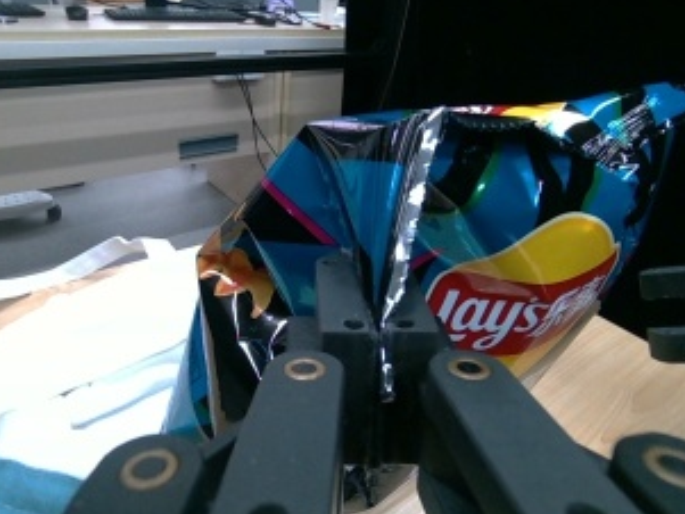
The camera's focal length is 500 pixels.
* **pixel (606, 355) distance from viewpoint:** 53.0 centimeters.
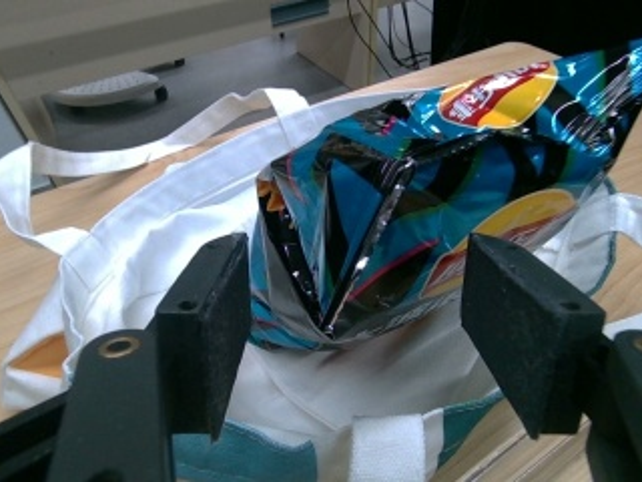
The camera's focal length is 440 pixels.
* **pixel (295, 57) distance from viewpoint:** 202.6 centimeters.
